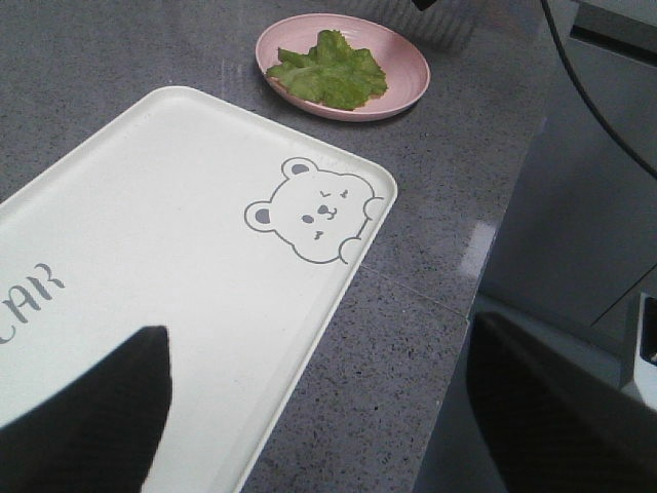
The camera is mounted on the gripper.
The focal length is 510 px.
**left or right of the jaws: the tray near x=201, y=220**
left

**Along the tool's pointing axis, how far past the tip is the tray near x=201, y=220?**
29.6 cm

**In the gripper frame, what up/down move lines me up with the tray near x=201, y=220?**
down by 8.1 cm

